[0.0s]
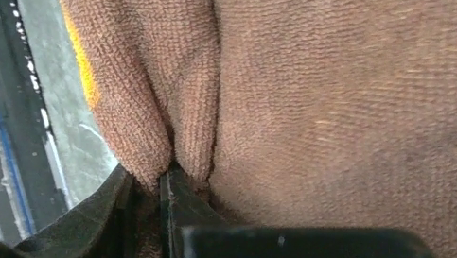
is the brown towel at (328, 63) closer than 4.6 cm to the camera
no
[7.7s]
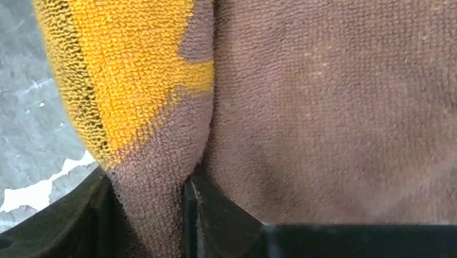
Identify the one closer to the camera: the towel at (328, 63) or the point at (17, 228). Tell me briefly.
The point at (17, 228) is closer.
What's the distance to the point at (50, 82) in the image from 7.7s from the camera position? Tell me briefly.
Around 17.5 cm.
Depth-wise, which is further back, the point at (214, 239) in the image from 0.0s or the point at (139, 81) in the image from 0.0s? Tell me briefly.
The more distant is the point at (139, 81) in the image from 0.0s.
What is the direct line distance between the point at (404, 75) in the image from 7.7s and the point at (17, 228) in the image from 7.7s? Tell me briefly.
10.9 cm or so.
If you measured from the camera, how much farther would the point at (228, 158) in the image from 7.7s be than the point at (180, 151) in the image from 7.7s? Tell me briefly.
by 2.3 cm
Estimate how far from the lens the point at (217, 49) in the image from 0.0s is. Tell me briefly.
Maybe 11.8 cm.
